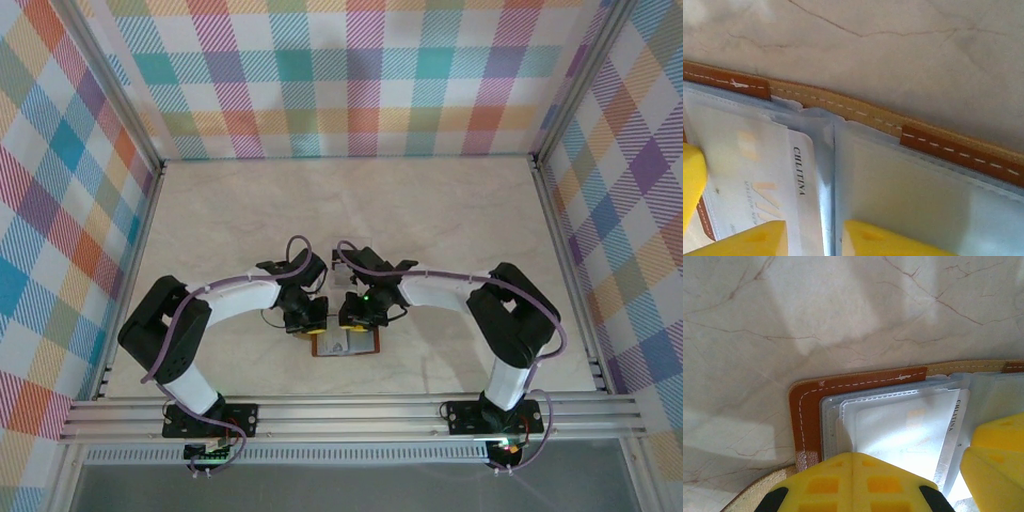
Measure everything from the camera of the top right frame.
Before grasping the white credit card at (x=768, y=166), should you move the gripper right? No
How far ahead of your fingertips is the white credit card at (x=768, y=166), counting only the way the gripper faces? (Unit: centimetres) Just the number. 1.9
